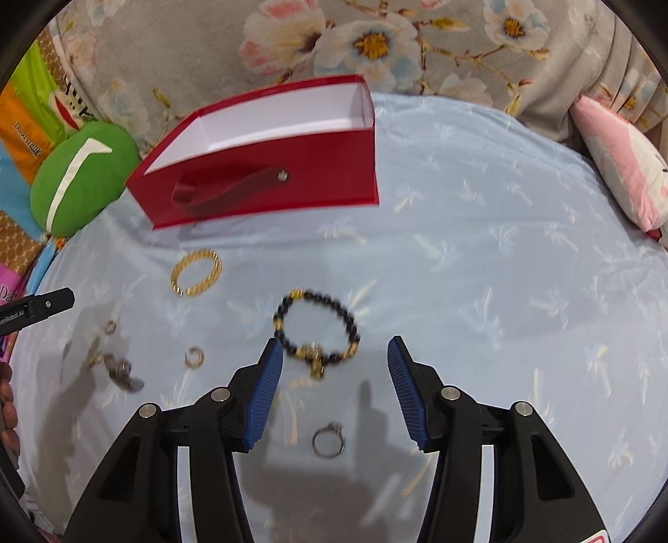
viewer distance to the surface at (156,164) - 29.8 centimetres
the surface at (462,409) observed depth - 6.8 centimetres
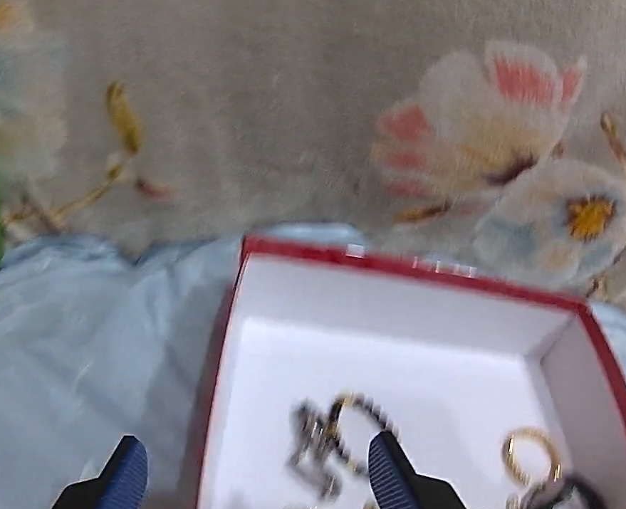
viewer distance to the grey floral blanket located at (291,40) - 31.0 centimetres
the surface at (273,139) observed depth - 37.2 centimetres
